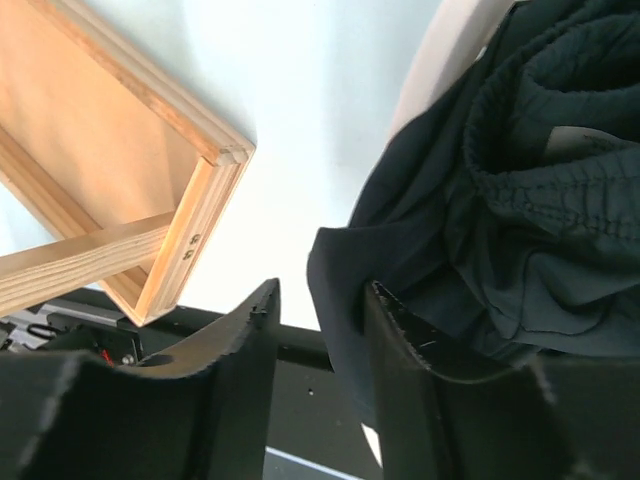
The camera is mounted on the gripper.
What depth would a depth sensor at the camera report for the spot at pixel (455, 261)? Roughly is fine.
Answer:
0.18 m.
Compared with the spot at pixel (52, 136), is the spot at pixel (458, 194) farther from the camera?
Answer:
No.
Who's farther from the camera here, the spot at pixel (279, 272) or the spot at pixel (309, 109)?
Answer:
The spot at pixel (279, 272).
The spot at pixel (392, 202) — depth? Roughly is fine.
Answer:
0.16 m.
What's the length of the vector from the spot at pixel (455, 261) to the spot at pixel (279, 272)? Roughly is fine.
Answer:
0.24 m.
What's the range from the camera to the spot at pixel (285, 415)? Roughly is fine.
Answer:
0.43 m.
